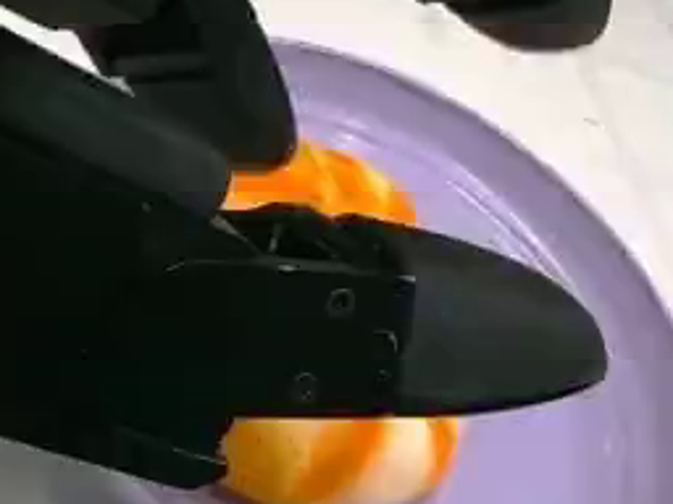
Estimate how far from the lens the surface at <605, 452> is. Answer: 30.3 centimeters
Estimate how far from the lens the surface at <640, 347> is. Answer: 32.5 centimeters
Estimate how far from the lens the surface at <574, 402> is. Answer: 31.3 centimeters
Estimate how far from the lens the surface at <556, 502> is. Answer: 28.5 centimeters
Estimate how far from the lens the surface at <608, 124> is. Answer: 45.3 centimeters
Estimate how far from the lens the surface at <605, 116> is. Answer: 45.7 centimeters
